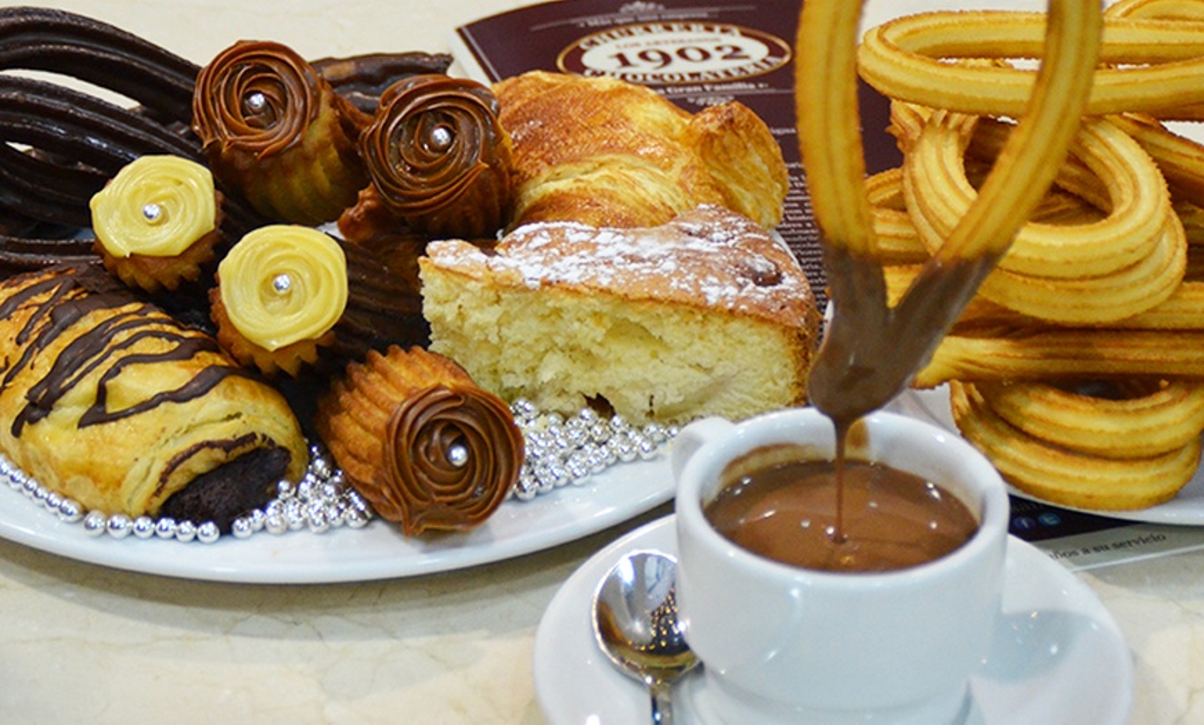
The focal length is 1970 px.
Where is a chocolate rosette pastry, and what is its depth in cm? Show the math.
Location: (421, 440)
Edge pixels: (335, 382), (504, 496)
Apparent span = √((504 − 335)² + (496 − 382)²) = 204 px
Real span ≈ 5.4 cm
Depth = focal length × real span / apparent span = 1970 × 5.4 / 204 = 52.1 cm
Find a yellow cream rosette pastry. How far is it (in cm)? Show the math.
Location: (280, 296)
Edge pixels: (249, 363), (312, 228)
Apparent span = √((312 − 249)² + (363 − 228)²) = 149 px
Real span ≈ 4.1 cm
Depth = focal length × real span / apparent span = 1970 × 4.1 / 149 = 54.2 cm
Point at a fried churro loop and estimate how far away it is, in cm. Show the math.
Location: (1045, 240)
Edge pixels: (904, 179), (1164, 220)
Apparent span = √((1164 − 904)² + (220 − 179)²) = 263 px
Real span ≈ 7.0 cm
Depth = focal length × real span / apparent span = 1970 × 7.0 / 263 = 52.4 cm
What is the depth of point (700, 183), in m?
0.644
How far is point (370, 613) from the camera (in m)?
0.519
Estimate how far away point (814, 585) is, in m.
0.416
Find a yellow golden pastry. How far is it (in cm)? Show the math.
Location: (633, 154)
Edge pixels: (503, 126), (785, 176)
Apparent span = √((785 − 503)² + (176 − 126)²) = 286 px
Real span ≈ 9.5 cm
Depth = focal length × real span / apparent span = 1970 × 9.5 / 286 = 65.4 cm
